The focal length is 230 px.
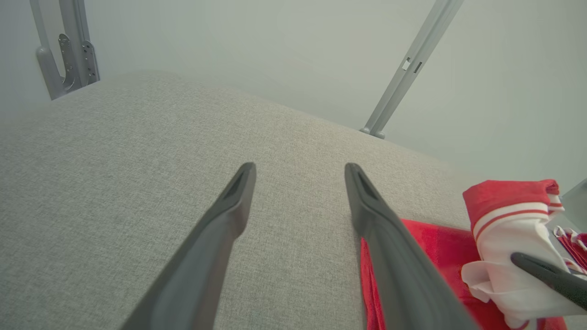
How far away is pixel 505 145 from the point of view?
2.613ft

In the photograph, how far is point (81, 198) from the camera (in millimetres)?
185

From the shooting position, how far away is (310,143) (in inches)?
13.75

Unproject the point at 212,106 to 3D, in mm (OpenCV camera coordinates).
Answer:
(-129, -82, 353)

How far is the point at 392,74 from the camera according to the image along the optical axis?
67.1cm

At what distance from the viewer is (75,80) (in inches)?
25.59

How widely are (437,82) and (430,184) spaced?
0.466 m

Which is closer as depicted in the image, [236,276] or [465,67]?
[236,276]

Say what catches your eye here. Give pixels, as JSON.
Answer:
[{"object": "garment", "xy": [431, 243]}]

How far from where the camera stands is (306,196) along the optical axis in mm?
262

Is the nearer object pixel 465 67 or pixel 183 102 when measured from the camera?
pixel 183 102

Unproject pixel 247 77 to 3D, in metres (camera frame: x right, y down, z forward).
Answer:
(-0.143, -0.248, 0.691)

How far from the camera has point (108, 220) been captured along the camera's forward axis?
0.589ft

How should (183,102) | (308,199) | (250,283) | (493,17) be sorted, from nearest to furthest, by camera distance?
(250,283), (308,199), (183,102), (493,17)

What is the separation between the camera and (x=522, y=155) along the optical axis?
2.674 feet

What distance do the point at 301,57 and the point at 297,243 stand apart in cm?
57.2

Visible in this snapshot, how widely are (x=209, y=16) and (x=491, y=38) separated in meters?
0.770

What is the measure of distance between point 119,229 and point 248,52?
590mm
